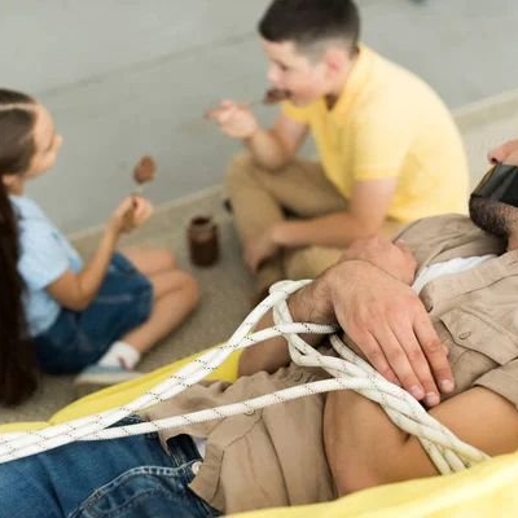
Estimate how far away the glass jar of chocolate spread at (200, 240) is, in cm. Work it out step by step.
Endpoints: (201, 214), (205, 267)
Actual span ≈ 15.9 cm
Apparent span = sqrt((205 - 201)^2 + (267 - 214)^2) = 53 px
Focal length ≈ 690 px
Distance = focal length * actual span / apparent span = 690 * 15.9 / 53 = 207.0 cm
